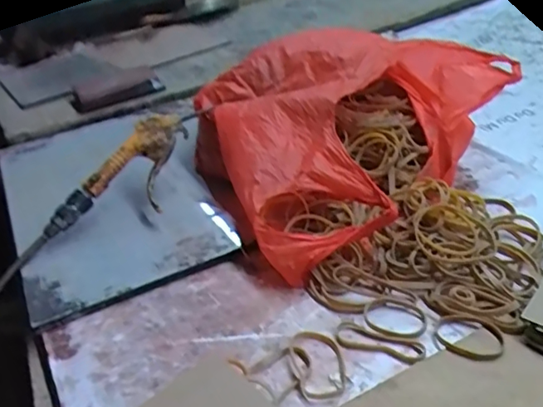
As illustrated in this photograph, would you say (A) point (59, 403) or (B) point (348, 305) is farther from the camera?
(B) point (348, 305)

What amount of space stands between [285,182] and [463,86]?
0.222 meters

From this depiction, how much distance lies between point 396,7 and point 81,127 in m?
0.647

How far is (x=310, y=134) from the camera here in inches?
23.44

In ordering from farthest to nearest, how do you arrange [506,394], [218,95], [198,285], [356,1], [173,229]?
[356,1] > [218,95] > [173,229] > [198,285] > [506,394]

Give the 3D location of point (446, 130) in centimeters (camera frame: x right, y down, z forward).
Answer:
(18.7, -7.8, 59.7)

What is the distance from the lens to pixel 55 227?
591 mm

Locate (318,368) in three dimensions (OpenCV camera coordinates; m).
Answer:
(0.037, 0.131, 0.443)

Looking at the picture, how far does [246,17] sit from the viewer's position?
1.228 meters

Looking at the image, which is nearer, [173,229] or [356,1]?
[173,229]

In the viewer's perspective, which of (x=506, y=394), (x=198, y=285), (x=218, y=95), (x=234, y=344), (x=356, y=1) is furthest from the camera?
(x=356, y=1)

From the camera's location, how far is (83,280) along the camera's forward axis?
54.7cm

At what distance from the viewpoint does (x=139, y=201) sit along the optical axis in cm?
65.9

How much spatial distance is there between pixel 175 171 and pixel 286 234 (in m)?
0.224

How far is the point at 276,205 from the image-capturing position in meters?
0.558

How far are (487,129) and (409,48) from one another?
16.0 cm

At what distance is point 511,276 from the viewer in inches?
19.41

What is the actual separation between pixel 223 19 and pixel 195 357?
0.955 meters

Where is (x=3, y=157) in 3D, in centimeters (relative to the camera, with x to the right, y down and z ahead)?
(-37.8, -6.5, 78.8)

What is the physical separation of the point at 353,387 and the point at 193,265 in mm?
207

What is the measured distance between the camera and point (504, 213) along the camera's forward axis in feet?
1.886

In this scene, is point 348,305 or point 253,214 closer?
point 348,305

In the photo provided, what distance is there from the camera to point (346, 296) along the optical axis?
500mm
